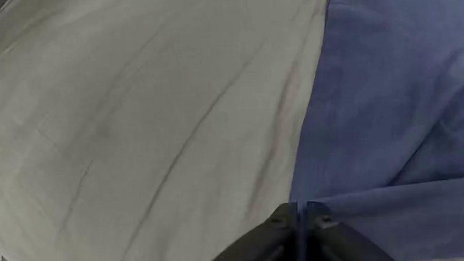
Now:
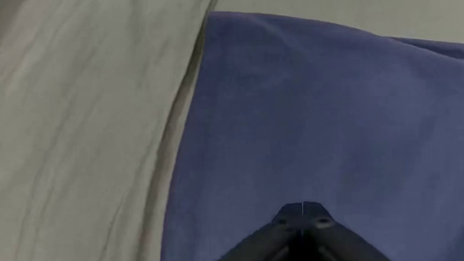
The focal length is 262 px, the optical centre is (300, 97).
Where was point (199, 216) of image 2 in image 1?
[348, 37]
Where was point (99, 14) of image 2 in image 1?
out of view
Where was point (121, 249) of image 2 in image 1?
[276, 53]
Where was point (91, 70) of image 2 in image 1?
out of view
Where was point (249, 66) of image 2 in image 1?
out of view
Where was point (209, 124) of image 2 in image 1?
out of view
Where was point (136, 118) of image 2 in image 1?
out of view
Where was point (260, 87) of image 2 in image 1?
out of view
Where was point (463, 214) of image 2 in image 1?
out of view
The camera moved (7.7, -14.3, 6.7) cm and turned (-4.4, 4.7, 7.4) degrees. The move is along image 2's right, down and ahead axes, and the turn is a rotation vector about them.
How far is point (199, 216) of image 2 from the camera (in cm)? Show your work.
Same point in image 1: (348, 37)
Lens distortion: too large to triangulate
Estimated depth ≈ 14.3 cm
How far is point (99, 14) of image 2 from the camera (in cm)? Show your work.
Same point in image 1: out of view, so can't triangulate
Estimated depth ≈ 22.0 cm
